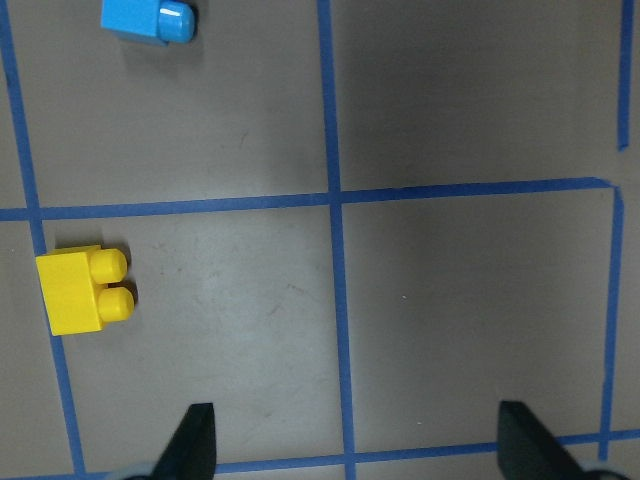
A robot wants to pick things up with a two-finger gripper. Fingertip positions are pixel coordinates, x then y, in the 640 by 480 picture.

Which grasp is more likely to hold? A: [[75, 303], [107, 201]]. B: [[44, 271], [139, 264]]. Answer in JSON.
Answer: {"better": "B", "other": "finger_hits_object"}

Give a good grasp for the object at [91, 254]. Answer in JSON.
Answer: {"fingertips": [[34, 245], [147, 261]]}

